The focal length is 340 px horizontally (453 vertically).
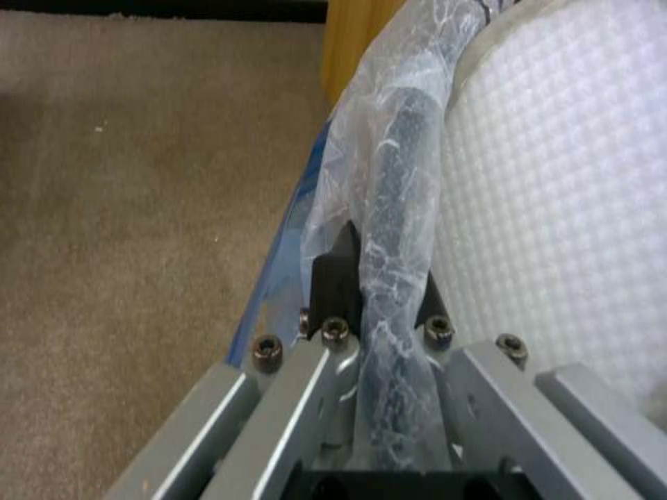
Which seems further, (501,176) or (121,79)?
(121,79)

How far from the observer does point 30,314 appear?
0.416 m

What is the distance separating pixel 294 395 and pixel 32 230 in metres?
0.582

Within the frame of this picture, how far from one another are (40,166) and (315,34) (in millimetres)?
713

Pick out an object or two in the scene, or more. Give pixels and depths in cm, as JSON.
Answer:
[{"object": "white slipper", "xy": [556, 173], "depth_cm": 15.9}]

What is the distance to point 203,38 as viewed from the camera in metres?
0.845

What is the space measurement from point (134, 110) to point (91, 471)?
502mm

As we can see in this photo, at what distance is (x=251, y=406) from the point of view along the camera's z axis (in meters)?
0.085

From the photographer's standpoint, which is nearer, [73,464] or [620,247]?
[620,247]

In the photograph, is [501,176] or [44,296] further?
[44,296]

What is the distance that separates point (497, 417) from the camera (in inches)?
2.95

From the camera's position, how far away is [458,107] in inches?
7.26

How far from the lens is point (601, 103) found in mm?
149

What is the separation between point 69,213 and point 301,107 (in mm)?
466

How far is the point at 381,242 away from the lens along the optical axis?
105 mm

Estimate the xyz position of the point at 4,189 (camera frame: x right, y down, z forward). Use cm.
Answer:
(-49.4, -6.6, 50.0)

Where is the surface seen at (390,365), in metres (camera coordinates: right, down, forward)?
(0.016, 0.024, 0.093)

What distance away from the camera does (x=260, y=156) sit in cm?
65.3
